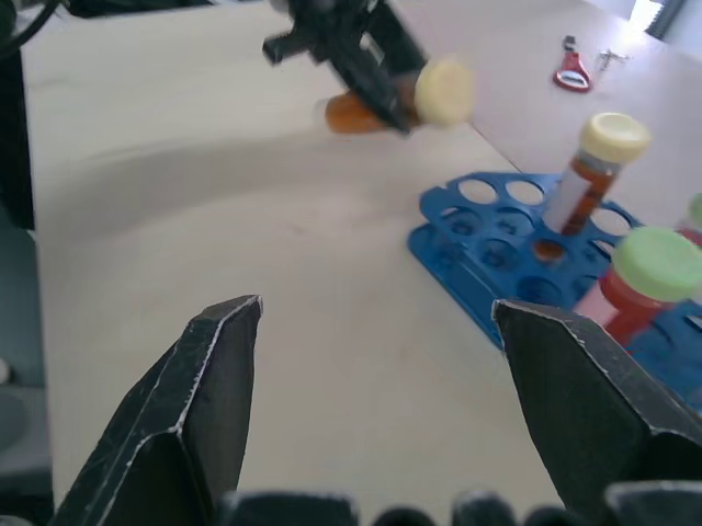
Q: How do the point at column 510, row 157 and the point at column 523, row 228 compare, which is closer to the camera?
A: The point at column 523, row 228
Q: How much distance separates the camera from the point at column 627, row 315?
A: 7.8 inches
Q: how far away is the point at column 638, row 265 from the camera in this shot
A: 7.1 inches
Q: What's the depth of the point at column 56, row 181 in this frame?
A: 13.6 inches
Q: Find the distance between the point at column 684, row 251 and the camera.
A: 7.1 inches
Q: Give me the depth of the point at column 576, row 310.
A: 8.7 inches
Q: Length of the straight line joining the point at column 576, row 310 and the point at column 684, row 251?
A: 2.2 inches
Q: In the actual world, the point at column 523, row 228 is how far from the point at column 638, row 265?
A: 4.4 inches
